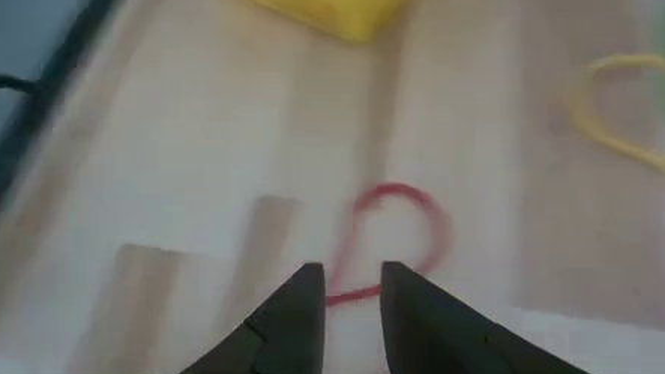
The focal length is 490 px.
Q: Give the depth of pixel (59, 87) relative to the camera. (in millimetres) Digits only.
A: 206
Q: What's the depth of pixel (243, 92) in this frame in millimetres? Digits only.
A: 197
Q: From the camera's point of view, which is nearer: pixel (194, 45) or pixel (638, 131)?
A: pixel (638, 131)
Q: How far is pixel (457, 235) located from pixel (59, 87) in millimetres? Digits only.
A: 175
